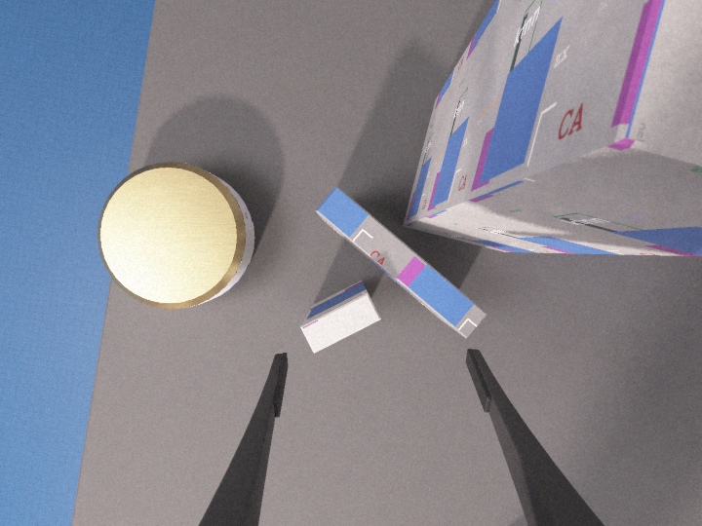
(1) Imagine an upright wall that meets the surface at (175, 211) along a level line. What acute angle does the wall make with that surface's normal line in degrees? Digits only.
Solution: 0
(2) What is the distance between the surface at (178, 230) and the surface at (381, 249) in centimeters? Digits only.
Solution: 11.8
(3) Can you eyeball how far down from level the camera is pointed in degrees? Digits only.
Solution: 88
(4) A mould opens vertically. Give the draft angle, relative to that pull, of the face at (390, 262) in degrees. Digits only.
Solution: 90
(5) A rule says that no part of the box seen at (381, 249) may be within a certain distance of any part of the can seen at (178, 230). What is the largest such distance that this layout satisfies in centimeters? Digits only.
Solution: 4.4
